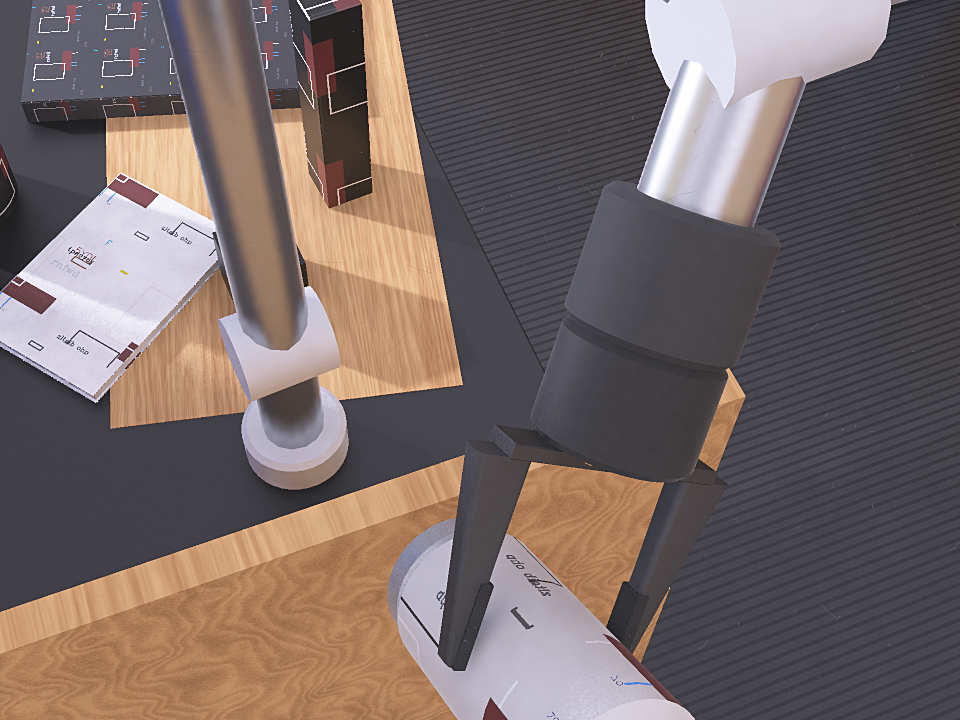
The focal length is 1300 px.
depth of the book at (107, 286):
100 cm.
estimated depth of the box at (333, 96):
96 cm.
which farther the jar at (521, 643) or the spot at pixel (51, 270):
The spot at pixel (51, 270).
depth offset the spot at pixel (395, 367) relative to the spot at pixel (193, 135):
30 cm.
